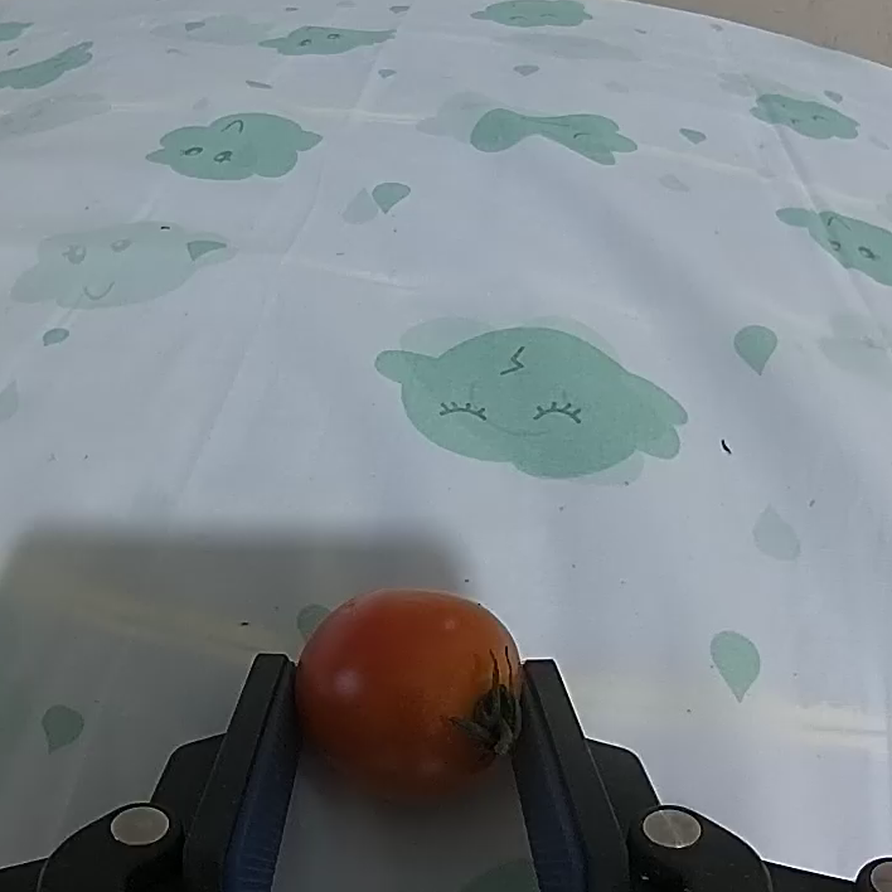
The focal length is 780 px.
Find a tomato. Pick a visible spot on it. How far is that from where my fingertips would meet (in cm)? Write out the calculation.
Where the fingertips would meet: pixel (405, 694), depth ≈ 12.9 cm
Tomato: pixel (407, 686), depth ≈ 10.3 cm
Ahead = object depth - fingertip depth = 10.3 - 12.9 = -2.6 cm
Right of the fingertips ≈ 0.0 cm
Down from the fingertips ≈ -0.9 cm
Distance = sqrt(ahead^2 + right^2 + down^2) = sqrt((-2.6)^2 + 0.0^2 + (-0.9)^2) = 2.8 cm
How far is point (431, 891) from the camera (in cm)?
10.8
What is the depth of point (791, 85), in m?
0.331
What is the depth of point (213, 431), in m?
0.167
